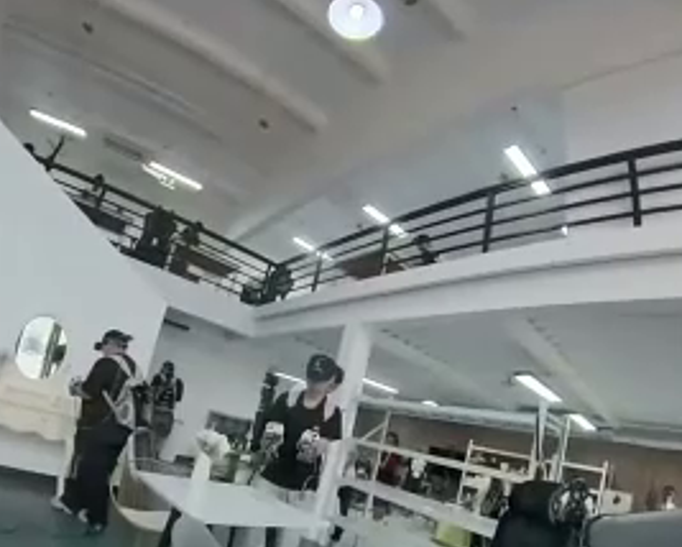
Point x=98, y=325 lies at roughly 3.40 m from the camera.
The direct distance between point x=8, y=187 and point x=274, y=146 works out to 5.51 m.
Point x=220, y=308 and point x=98, y=325 sit about 2.70 m from each other.
Point x=639, y=302 and point x=16, y=98 sit about 10.52 m from each other.
Point x=1, y=361 lies at roughly 2.67 m from the camera.
